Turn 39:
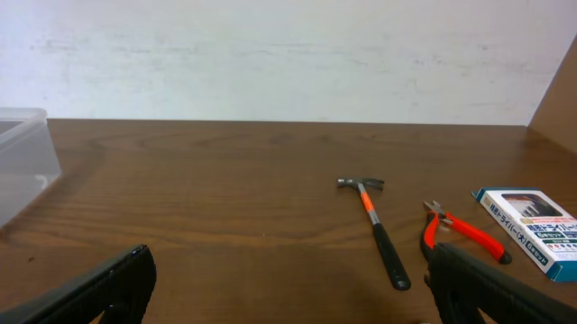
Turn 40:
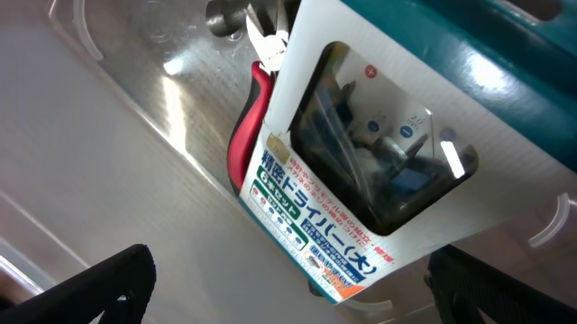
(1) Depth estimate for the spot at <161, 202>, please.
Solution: It's 208 mm away.
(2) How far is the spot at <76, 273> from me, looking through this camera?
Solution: Approximately 265 mm.
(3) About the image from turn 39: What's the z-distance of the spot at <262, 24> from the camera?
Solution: Maybe 507 mm.
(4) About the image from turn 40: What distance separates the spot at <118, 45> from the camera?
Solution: I'd estimate 168 mm.
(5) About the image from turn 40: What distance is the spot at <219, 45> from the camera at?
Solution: Approximately 157 mm.
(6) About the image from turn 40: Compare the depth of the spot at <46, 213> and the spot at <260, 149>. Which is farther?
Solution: That would be the spot at <46, 213>.
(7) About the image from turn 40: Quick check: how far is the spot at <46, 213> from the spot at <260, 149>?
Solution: Looks like 226 mm.
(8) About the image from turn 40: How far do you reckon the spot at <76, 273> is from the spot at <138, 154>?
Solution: Looks like 158 mm.
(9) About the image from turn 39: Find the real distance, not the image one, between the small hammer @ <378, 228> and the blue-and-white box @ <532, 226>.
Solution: About 173 mm apart.
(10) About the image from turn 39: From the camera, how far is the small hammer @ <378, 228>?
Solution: 338 mm or so.
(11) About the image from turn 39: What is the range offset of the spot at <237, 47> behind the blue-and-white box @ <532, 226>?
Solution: That's about 196 mm.
